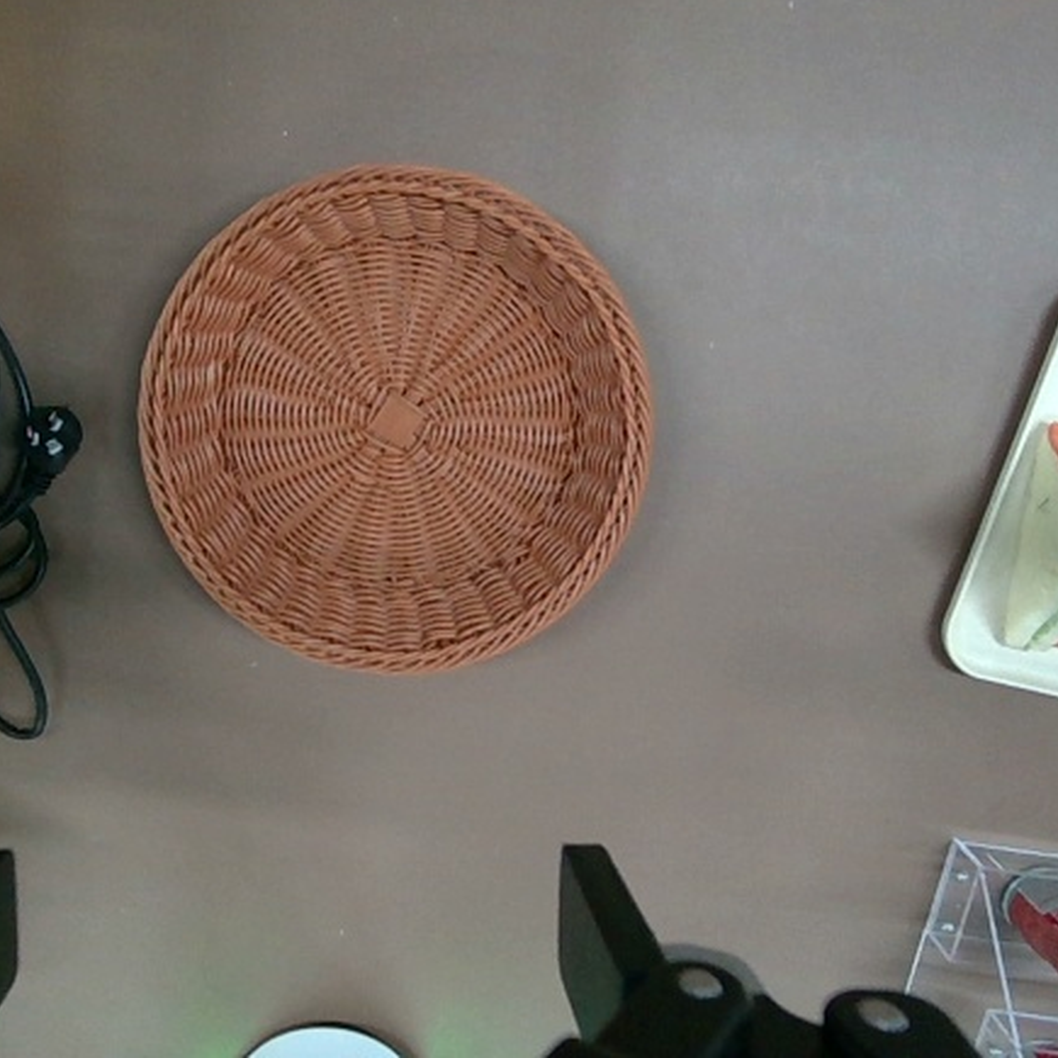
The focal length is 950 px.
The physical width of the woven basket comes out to 29 cm.
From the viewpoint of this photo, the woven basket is 57 cm away.
